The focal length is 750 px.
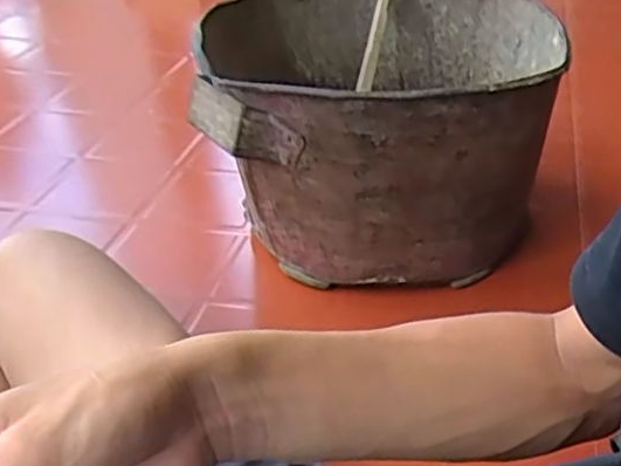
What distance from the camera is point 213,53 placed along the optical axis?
828mm

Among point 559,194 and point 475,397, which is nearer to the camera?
point 475,397

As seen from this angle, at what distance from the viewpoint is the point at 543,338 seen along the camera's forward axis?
1.305 ft

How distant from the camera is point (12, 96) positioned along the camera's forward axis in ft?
4.032

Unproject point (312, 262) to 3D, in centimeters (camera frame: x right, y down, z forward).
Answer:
(0.5, 3.1, 74.4)

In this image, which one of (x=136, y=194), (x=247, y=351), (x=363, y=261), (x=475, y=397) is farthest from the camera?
(x=136, y=194)

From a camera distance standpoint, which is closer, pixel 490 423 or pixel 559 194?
pixel 490 423

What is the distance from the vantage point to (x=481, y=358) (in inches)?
15.12

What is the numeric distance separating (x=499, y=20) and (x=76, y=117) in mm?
595

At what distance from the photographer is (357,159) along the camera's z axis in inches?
25.63

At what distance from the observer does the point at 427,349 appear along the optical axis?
37.7cm

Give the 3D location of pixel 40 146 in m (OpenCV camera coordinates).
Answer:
(-0.330, -0.102, 1.047)

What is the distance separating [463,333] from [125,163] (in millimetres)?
735

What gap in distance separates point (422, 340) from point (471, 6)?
60.3 centimetres

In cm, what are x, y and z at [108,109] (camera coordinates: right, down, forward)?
(-26.5, -16.3, 112.2)

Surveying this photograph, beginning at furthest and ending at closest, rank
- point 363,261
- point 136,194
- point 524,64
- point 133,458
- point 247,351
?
1. point 136,194
2. point 524,64
3. point 363,261
4. point 247,351
5. point 133,458

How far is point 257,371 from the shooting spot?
13.17 inches

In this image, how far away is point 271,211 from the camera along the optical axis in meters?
0.732

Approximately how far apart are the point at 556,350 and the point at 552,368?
0.010m

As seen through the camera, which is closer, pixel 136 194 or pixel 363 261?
pixel 363 261

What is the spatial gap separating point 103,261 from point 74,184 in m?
0.476

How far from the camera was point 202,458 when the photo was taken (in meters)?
0.322

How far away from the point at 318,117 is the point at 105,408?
385 mm
